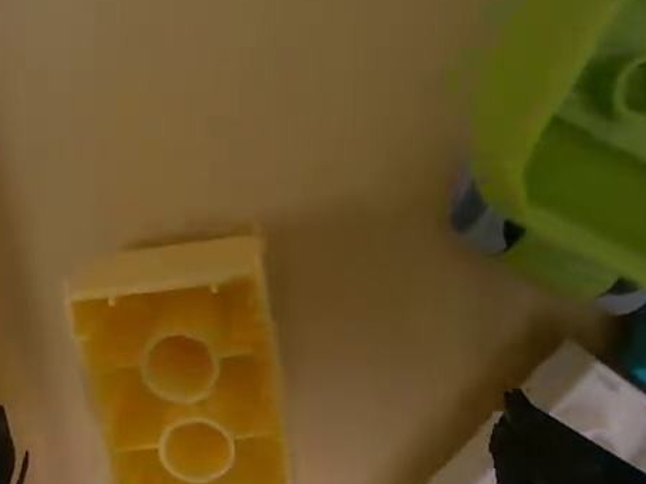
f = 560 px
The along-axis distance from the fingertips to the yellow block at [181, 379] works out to 9 millimetres.
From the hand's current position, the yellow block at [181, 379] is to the left.
